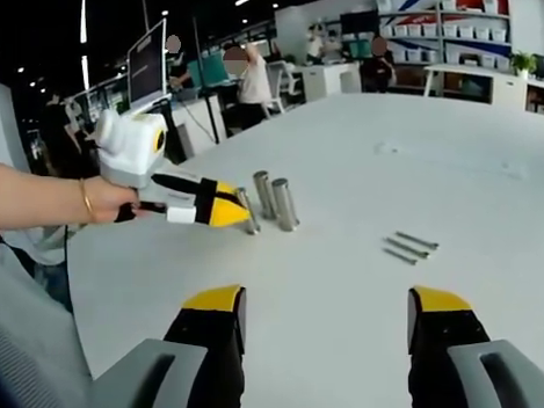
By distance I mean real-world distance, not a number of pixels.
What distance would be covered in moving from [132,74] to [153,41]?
0.22 metres

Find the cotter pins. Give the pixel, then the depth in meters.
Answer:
[406, 247], 0.231 meters

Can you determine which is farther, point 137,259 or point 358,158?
point 358,158

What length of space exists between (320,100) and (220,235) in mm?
832

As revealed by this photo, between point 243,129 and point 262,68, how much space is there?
2.165 feet

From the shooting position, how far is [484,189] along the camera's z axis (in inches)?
10.30

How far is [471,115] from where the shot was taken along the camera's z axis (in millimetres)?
525

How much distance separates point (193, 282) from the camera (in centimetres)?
26.5

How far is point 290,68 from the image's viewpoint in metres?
3.52

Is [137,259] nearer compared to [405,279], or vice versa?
[405,279]

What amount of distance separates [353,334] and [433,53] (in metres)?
5.33

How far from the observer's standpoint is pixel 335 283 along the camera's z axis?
0.22 m

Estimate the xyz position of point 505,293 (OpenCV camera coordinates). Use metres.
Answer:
(0.206, 0.092, 0.139)

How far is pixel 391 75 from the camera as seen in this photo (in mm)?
3442

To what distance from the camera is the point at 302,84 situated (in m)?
3.53

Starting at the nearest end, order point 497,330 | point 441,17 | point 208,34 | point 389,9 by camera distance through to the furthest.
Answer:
point 497,330 → point 208,34 → point 441,17 → point 389,9

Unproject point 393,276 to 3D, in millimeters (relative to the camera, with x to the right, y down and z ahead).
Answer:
(113, 72, 208)

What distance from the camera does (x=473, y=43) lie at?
265.8cm
